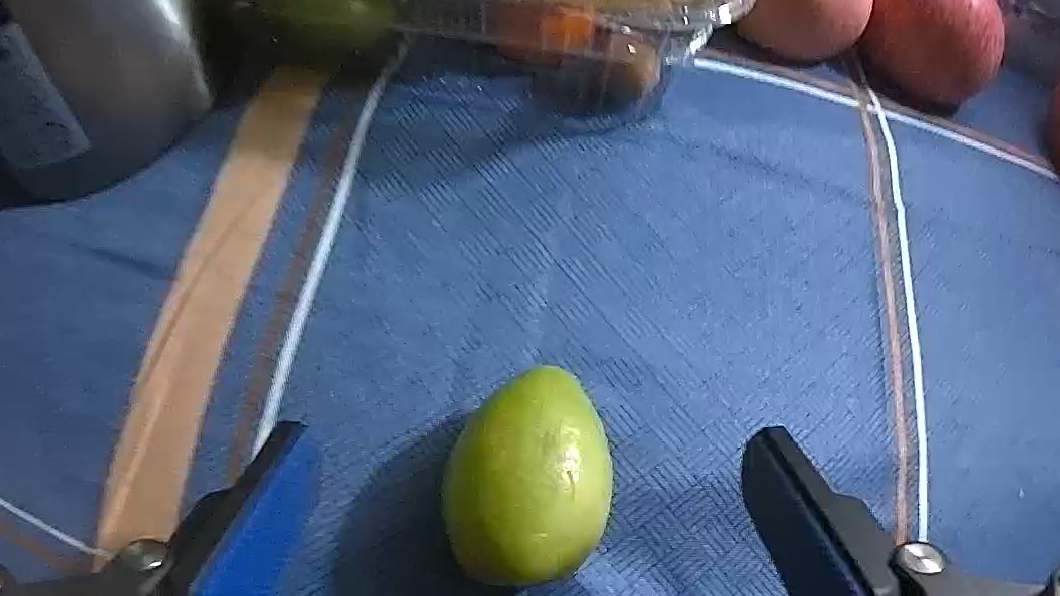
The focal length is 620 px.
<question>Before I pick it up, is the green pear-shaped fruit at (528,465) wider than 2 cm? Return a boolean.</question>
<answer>true</answer>
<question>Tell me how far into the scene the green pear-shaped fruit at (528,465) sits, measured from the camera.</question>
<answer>Roughly 12.7 cm.</answer>
